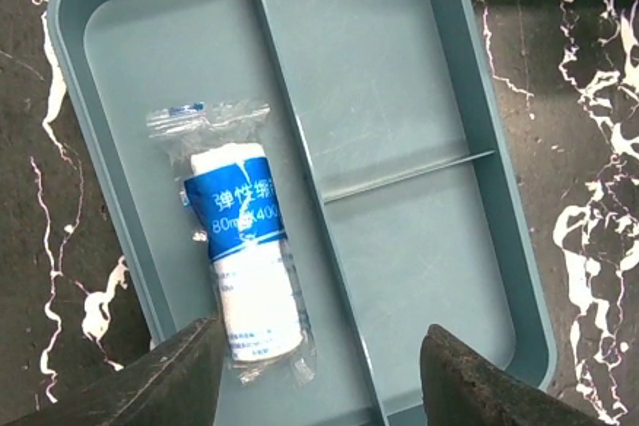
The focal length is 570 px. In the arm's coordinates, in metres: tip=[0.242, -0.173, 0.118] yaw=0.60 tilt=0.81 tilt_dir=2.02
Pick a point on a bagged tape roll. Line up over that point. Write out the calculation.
Bagged tape roll: pixel (229, 172)
Going straight down, the gripper lands at: (290, 298)
Offset right in the picture ≈ -0.023 m
Offset up in the picture ≈ 0.048 m
Picture right, in the arm's axes = (cos(yaw), sin(yaw)) = (cos(0.60), sin(0.60)) = (0.825, 0.565)
Picture up, in the arm's axes = (-sin(yaw), cos(yaw)) = (-0.565, 0.825)
Move = offset right * picture right + offset up * picture up = -0.023 * (0.825, 0.565) + 0.048 * (-0.565, 0.825) = (-0.046, 0.027) m
Target = tip + move = (0.242, -0.173) + (-0.046, 0.027) = (0.196, -0.146) m
Length of the move = sqrt((-0.046)^2 + 0.027^2) = 0.053 m
Lined up to begin with (within 0.02 m)? 0.053 >= 0.02, so no
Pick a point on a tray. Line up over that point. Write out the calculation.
Tray: pixel (330, 15)
Going straight down, the gripper lands at: (290, 298)
Offset right in the picture ≈ 0.018 m
Offset up in the picture ≈ 0.117 m
Picture right, in the arm's axes = (cos(yaw), sin(yaw)) = (cos(0.60), sin(0.60)) = (0.825, 0.565)
Picture up, in the arm's axes = (-sin(yaw), cos(yaw)) = (-0.565, 0.825)
Move = offset right * picture right + offset up * picture up = 0.018 * (0.825, 0.565) + 0.117 * (-0.565, 0.825) = (-0.051, 0.107) m
Target = tip + move = (0.242, -0.173) + (-0.051, 0.107) = (0.191, -0.066) m
Length of the move = sqrt((-0.051)^2 + 0.107^2) = 0.119 m
Lined up to begin with (within 0.02 m)? 0.119 >= 0.02, so no
